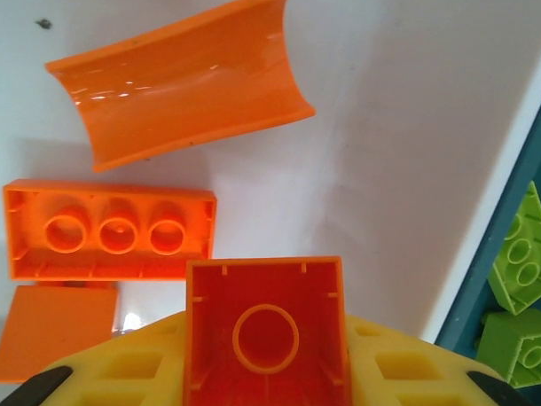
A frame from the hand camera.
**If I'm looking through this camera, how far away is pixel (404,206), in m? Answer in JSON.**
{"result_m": 0.107}

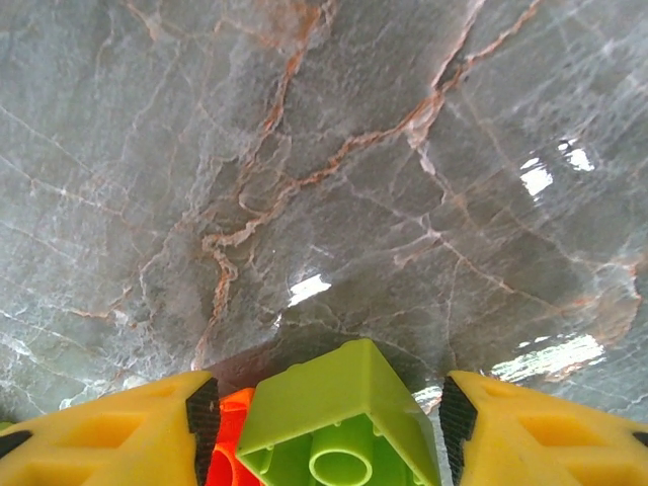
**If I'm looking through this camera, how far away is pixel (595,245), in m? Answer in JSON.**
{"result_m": 0.076}

